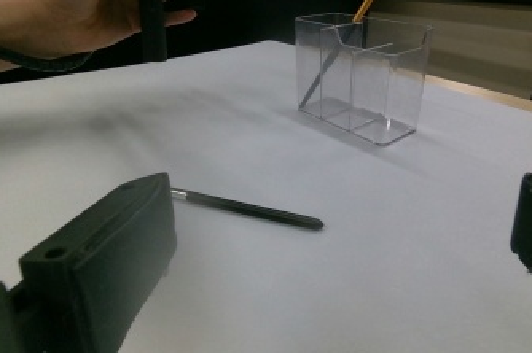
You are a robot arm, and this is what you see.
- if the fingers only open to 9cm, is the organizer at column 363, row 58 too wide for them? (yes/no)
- yes
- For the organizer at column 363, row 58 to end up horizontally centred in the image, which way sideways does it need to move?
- left
